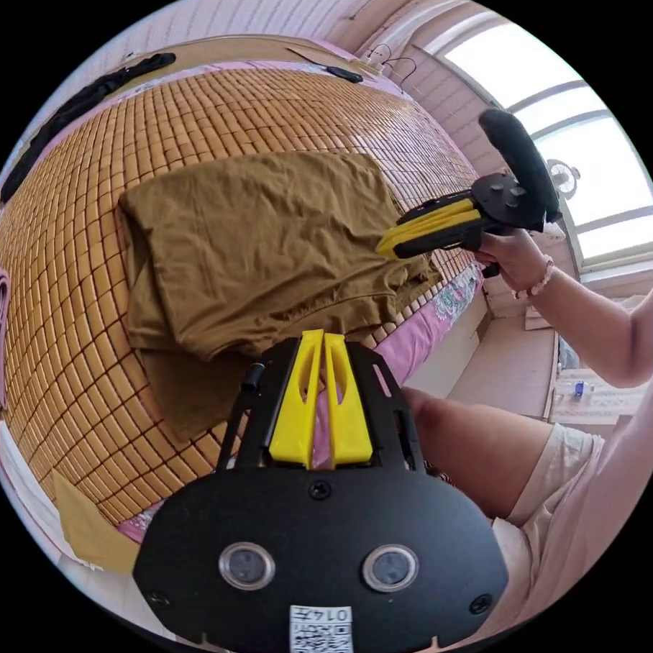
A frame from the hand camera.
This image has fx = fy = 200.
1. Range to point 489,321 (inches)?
52.5
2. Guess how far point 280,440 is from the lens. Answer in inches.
2.5
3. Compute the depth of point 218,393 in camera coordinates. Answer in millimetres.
169
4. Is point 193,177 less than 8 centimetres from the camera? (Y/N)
N.
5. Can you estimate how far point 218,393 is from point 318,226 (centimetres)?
21.2
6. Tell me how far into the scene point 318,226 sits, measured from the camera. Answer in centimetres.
22.5
